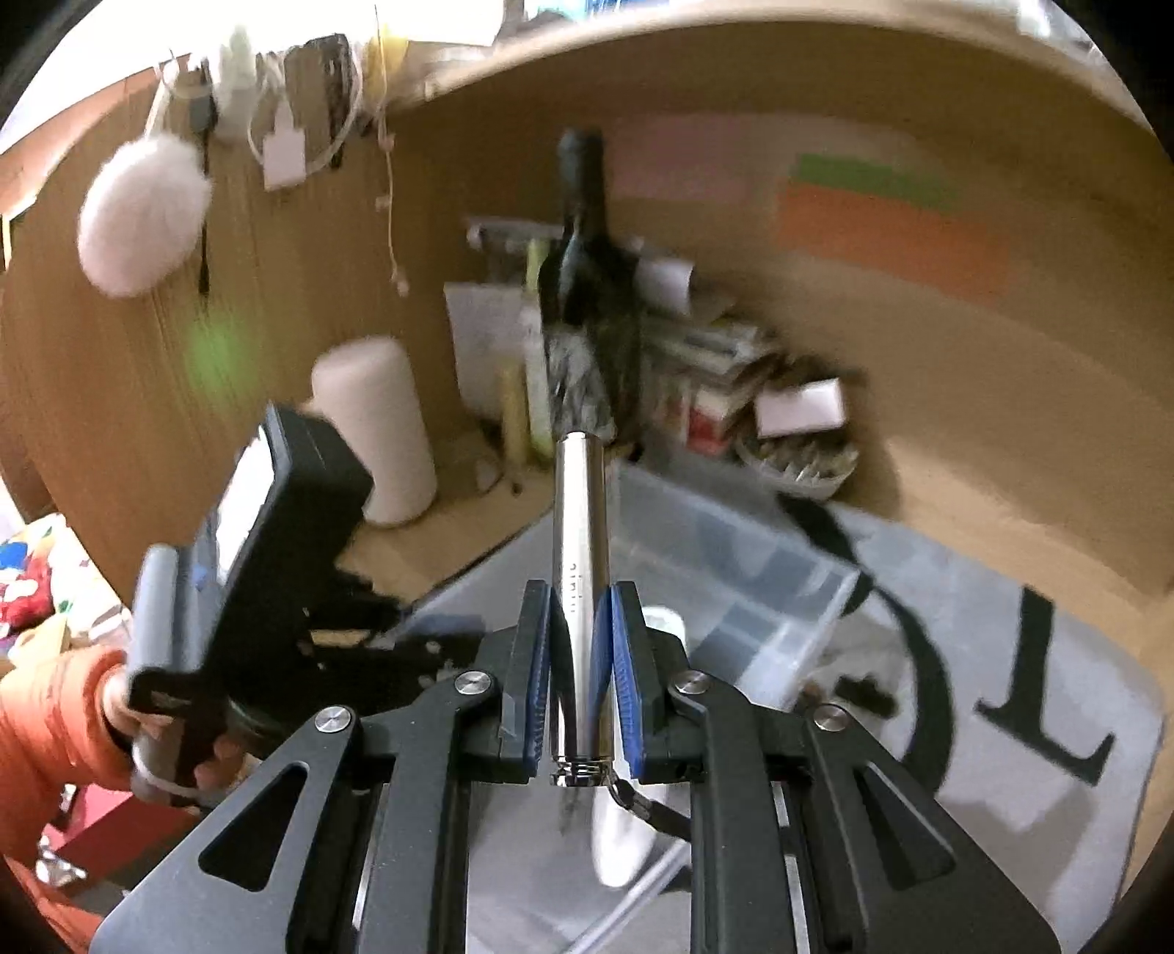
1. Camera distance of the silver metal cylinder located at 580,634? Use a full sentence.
The distance from the camera to the silver metal cylinder located at 580,634 is 4 in.
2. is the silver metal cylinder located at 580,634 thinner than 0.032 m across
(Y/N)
Y
